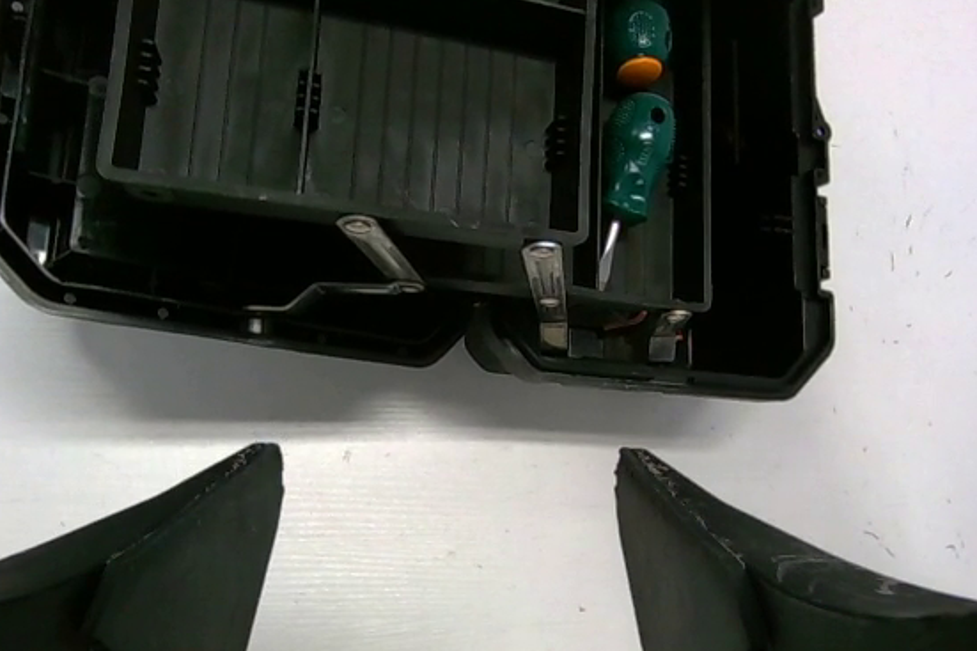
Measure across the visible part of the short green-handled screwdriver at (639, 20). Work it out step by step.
Real span: about 2.9 cm
Endpoints: (607, 20), (669, 20)
Apparent span = 669 - 607 = 62 px
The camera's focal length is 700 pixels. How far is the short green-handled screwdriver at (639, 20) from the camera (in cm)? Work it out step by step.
Depth = focal length * real span / apparent span = 700 * 2.9 / 62 = 32.7 cm
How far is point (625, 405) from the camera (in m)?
0.493
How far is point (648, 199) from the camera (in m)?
0.322
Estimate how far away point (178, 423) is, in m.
0.403
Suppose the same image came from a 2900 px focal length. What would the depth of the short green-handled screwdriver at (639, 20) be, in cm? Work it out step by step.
Depth = focal length * real span / apparent span = 2900 * 2.9 / 62 = 135.6 cm
